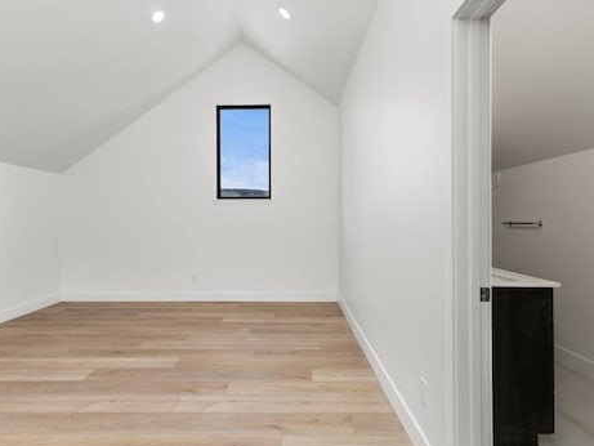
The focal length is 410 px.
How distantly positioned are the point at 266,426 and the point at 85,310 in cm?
344

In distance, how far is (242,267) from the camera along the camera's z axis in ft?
16.8

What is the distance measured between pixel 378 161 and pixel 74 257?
4.15 meters

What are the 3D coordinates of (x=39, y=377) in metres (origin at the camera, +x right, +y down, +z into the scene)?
(-1.70, 1.01, 2.65)

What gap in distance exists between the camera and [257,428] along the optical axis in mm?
2014

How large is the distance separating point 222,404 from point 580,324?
2.33m

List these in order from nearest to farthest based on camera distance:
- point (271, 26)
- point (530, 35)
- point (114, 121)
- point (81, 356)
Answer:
point (530, 35), point (81, 356), point (271, 26), point (114, 121)

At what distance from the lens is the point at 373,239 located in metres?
2.84

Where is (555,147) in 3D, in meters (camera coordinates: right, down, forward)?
(1.76, -0.51, 2.86)

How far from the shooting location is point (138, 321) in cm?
414

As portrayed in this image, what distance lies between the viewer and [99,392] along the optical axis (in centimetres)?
242

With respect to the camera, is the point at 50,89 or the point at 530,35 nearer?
the point at 530,35

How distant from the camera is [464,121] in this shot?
1438 millimetres

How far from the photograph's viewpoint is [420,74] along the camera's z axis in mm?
1798

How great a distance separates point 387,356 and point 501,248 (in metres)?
2.01

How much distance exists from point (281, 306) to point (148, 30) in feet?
10.3

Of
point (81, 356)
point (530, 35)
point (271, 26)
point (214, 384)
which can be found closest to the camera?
point (530, 35)

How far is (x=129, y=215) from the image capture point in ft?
16.6

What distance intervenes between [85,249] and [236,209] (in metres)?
1.94

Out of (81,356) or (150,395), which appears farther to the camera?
(81,356)

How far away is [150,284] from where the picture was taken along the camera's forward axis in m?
5.10

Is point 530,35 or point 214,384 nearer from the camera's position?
point 530,35

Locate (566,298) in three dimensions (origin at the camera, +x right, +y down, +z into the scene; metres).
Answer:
(1.84, 0.52, 2.87)
